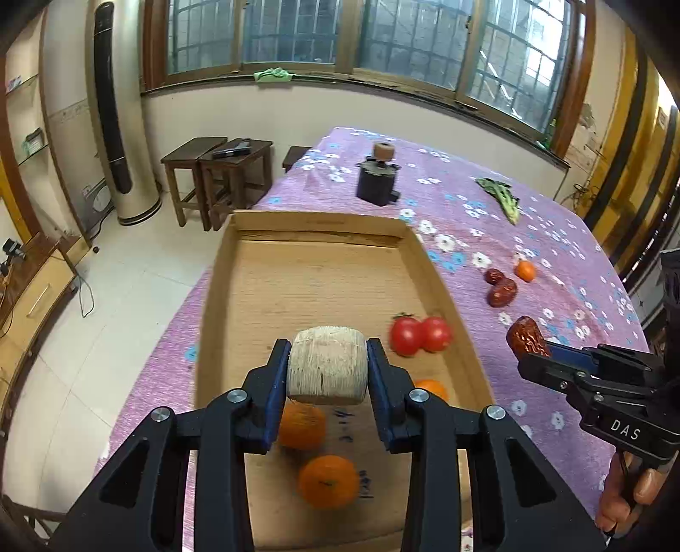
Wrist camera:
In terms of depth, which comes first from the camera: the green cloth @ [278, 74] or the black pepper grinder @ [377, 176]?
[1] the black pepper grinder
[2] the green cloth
1
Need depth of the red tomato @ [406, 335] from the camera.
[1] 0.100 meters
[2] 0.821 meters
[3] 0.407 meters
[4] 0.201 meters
4
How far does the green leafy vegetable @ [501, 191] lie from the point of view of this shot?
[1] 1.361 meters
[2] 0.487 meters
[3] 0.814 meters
2
